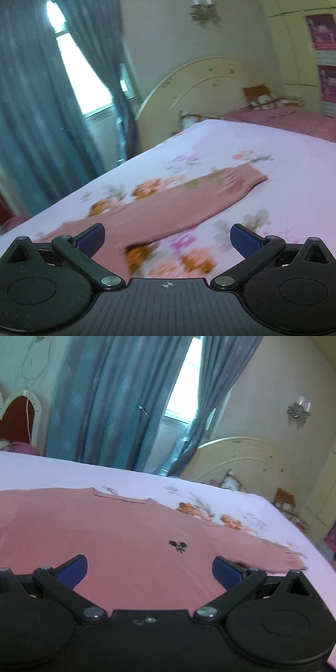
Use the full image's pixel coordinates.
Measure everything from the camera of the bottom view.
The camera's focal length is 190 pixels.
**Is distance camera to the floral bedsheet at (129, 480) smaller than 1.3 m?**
yes

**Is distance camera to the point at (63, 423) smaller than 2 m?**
yes

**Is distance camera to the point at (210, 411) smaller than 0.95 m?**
no

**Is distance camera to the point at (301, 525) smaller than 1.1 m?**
no

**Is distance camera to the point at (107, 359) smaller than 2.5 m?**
yes

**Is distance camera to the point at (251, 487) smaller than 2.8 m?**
yes

